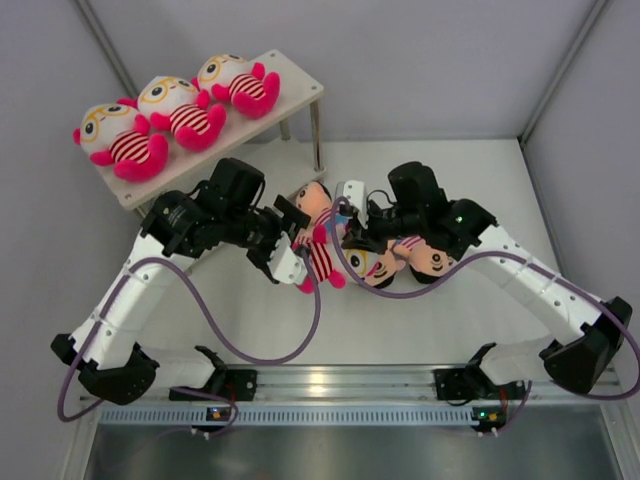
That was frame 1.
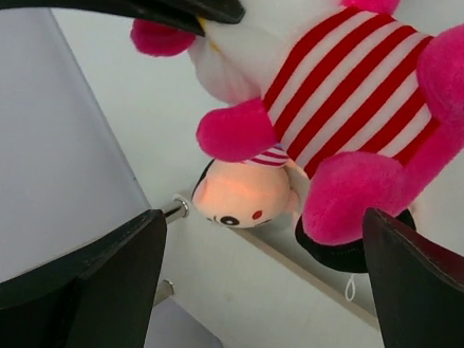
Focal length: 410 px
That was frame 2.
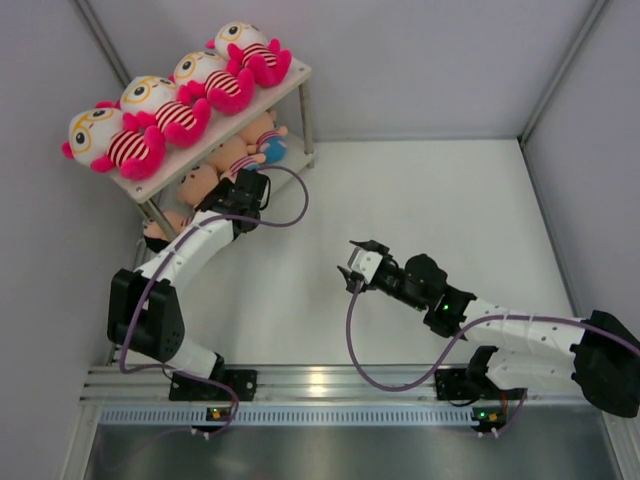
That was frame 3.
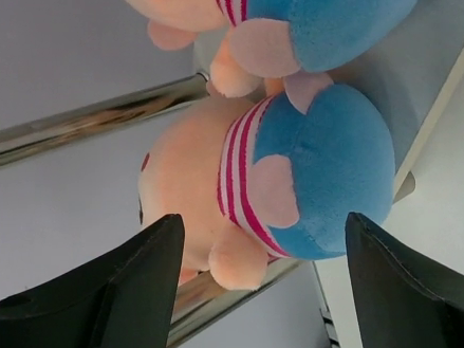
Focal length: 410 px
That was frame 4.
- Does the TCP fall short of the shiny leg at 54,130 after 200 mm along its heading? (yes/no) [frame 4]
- No
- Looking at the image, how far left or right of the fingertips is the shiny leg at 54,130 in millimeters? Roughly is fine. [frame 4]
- Left 140 mm
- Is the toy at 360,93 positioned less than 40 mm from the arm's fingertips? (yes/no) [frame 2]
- No
